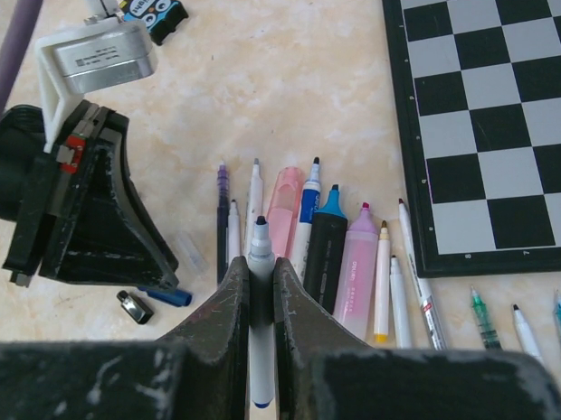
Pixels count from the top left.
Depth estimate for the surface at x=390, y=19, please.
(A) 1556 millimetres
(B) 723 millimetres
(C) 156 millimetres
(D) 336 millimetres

(D)

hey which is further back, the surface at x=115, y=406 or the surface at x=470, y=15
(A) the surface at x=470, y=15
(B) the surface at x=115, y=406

(A)

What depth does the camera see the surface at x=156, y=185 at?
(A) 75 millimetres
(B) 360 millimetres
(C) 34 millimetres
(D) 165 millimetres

(B)

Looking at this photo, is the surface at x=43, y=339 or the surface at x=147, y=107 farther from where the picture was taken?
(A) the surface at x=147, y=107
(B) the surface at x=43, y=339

(A)

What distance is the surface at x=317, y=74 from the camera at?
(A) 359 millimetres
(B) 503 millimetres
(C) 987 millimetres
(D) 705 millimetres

(A)

